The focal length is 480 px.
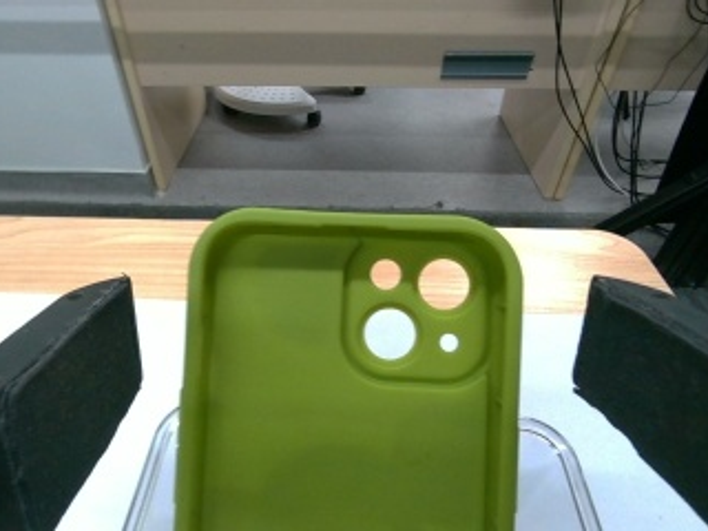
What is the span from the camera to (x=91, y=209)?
53.00 inches

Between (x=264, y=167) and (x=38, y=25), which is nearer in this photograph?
(x=38, y=25)

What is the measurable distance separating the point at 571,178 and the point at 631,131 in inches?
7.81

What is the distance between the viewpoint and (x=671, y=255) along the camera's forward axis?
116.0 centimetres

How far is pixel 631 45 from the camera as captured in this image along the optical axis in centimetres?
115.1

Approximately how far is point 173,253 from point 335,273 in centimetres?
20.2

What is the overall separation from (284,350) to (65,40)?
52.88 inches

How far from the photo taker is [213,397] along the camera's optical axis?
11.8 cm

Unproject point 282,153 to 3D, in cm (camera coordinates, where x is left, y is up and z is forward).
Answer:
(24.6, 37.9, 161.3)

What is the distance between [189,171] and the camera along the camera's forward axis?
1.51 m

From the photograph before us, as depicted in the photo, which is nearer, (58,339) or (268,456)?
(58,339)

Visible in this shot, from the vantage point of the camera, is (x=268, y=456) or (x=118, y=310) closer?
(x=118, y=310)

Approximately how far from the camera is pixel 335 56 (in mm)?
1178

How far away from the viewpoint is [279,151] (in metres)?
1.63

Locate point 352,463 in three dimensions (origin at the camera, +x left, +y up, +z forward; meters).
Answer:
(0.000, -0.049, 0.118)

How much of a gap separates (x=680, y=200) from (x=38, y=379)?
1.23 meters

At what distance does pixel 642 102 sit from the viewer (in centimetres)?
131.1
